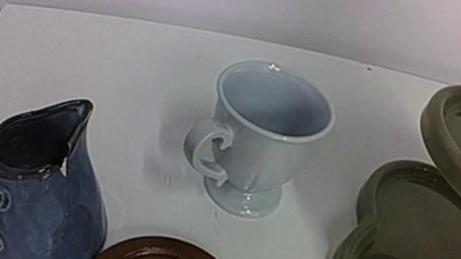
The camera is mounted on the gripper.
Q: If you cut the photo in half but wanted to keep the dark blue glazed mug seen at (35, 200), which half would you throw away, left or right?
A: right
Q: From the camera's angle, does the pale mug seen at (272, 116) head right if it's pushed away from the dark blue glazed mug seen at (35, 200)?
A: yes
Q: If the picture were mirrored top-to-bottom, would the pale mug seen at (272, 116) then sit nearer the bottom edge than the dark blue glazed mug seen at (35, 200)?
A: yes
